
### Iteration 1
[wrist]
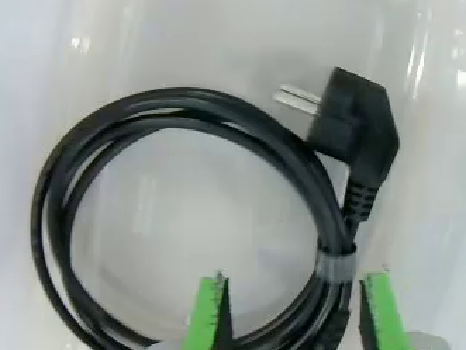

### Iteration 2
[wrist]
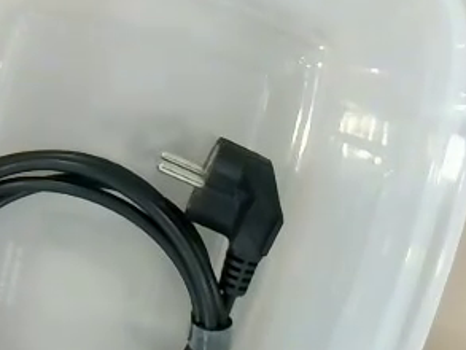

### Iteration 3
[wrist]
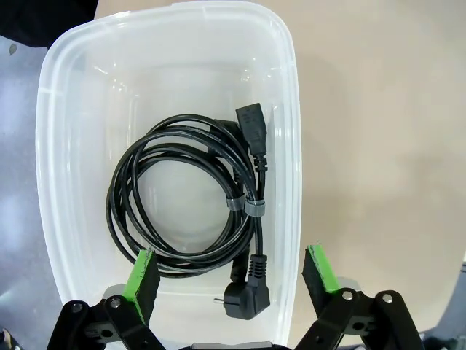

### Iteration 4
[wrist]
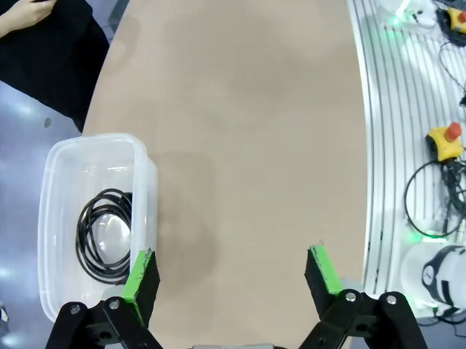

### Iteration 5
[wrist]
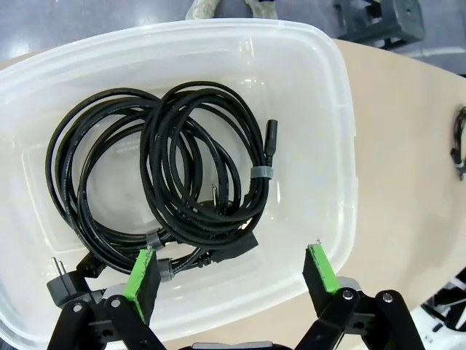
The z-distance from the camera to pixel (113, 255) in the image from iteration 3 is 0.289 m.
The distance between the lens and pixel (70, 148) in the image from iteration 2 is 0.249 m.
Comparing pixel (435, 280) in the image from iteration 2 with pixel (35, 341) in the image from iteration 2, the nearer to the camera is pixel (435, 280) in the image from iteration 2.
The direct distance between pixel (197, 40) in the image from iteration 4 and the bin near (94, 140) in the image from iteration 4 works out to 0.327 m.
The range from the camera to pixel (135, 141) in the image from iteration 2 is 0.254 m.
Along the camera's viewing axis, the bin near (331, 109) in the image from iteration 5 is 0.190 m out.
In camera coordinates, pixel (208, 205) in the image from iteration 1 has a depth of 0.250 m.
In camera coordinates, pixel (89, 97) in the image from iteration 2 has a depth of 0.250 m.
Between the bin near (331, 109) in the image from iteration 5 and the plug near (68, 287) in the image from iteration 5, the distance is 0.254 m.
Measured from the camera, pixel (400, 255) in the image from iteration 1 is 0.261 m away.
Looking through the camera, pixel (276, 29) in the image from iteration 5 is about 0.159 m away.
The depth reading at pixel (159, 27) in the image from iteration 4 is 0.585 m.
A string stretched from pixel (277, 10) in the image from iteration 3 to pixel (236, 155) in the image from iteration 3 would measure 0.194 m.
